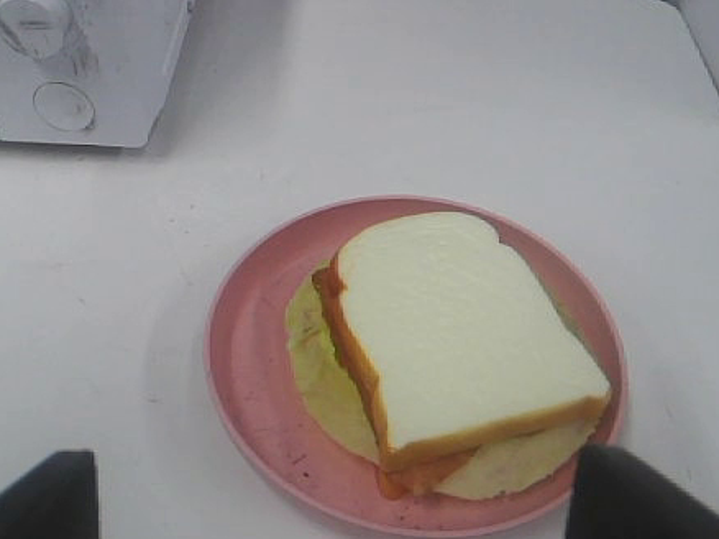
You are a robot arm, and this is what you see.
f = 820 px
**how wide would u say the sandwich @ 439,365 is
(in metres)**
approx. 0.123 metres

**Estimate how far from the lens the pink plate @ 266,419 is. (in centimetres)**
approx. 40.0 centimetres

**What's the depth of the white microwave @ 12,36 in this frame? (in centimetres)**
approx. 45.1 centimetres

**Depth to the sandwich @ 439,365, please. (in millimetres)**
approx. 367 millimetres

